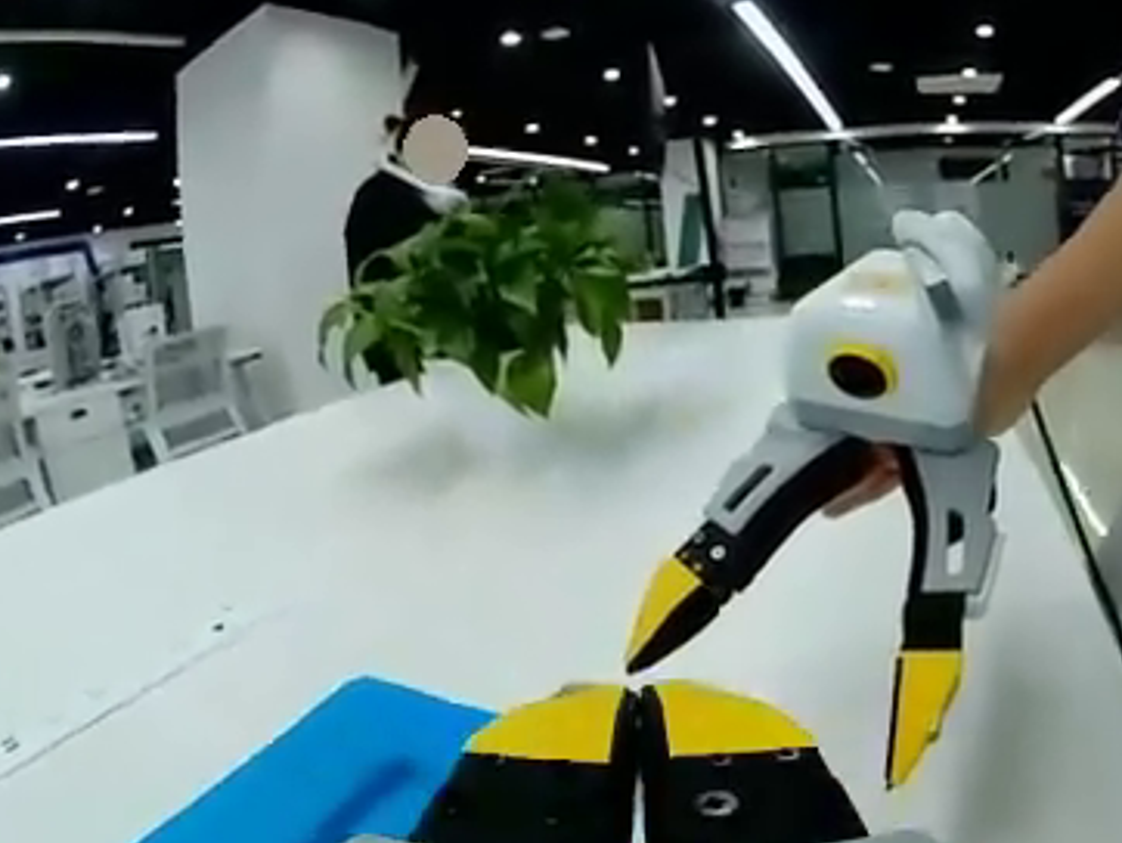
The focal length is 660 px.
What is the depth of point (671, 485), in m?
0.652
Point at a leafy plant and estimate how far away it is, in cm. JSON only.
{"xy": [485, 292], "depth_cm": 71.2}
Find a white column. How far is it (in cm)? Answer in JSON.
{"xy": [286, 100], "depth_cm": 286.4}
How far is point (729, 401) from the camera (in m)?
0.961
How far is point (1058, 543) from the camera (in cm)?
41.4
